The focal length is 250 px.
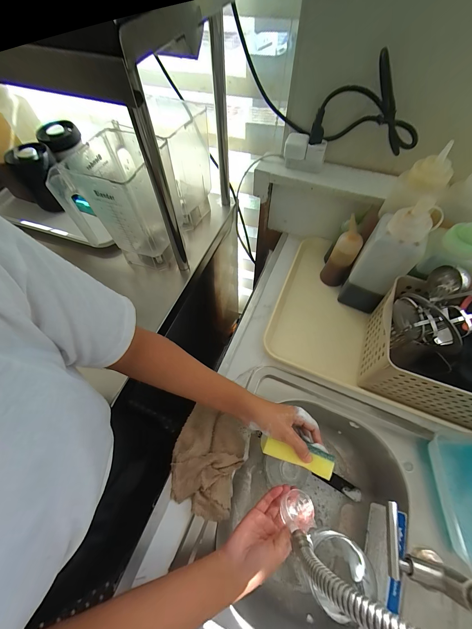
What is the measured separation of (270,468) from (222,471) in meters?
0.17

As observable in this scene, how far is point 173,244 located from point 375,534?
0.65 metres

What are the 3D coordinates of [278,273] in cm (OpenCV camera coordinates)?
(10.3, -10.1, 60.0)

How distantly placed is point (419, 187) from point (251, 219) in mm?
524

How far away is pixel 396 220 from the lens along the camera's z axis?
386 mm

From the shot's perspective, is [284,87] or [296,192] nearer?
[296,192]

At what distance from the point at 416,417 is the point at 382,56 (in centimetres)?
57.5

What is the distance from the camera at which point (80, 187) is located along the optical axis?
40.1 cm

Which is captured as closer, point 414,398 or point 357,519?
point 414,398

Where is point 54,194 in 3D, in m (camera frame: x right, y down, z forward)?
(-0.308, -0.205, 0.418)

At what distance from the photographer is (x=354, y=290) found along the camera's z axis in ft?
1.62

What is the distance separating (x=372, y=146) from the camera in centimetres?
47.5

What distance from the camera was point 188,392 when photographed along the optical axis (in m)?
0.37

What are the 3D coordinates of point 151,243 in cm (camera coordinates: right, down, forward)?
(-17.8, -15.0, 51.6)

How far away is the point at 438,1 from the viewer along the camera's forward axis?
30.8cm

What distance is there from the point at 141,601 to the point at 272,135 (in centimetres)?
89.3

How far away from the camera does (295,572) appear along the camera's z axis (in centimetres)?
42.4

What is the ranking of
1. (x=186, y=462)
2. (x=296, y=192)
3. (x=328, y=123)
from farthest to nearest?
(x=296, y=192) > (x=328, y=123) > (x=186, y=462)

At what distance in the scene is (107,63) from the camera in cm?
22.1

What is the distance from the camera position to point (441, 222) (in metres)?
0.38

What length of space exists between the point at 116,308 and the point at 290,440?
29.5 cm

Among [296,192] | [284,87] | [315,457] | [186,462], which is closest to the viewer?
[315,457]

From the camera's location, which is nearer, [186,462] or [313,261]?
[186,462]
